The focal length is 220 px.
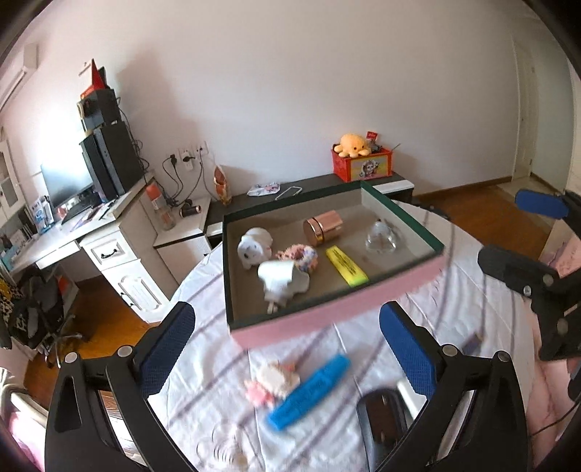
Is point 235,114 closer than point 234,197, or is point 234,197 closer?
point 235,114

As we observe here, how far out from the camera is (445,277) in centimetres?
26.0

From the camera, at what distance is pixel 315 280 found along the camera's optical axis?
30.4cm

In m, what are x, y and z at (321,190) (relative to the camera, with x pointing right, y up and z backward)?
(0.067, 0.090, -0.409)

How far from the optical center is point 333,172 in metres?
1.382

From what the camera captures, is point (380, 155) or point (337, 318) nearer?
point (337, 318)

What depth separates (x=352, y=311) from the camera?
0.243 m

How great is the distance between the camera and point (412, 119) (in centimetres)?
123.9

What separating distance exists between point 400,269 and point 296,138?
117.3 cm

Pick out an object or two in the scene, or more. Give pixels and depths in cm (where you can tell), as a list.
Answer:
- pink block donut (299,256)
- copper tin (323,226): 33.8 cm
- pink-sided box (327,318): 23.7 cm
- clear glass bottle (379,237)
- blue highlighter (309,387): 18.2 cm
- white desk (91,239)

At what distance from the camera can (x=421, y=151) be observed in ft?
4.574

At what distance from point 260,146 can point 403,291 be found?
116.5 centimetres

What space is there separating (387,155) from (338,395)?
50.70 inches

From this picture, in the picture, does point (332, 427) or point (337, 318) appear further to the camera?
point (337, 318)

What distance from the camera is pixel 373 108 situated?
117.2 cm

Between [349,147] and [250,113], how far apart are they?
0.579 metres

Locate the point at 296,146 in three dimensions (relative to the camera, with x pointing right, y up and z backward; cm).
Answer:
(6.5, 54.9, -124.7)

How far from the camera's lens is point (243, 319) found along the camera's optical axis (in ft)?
0.704
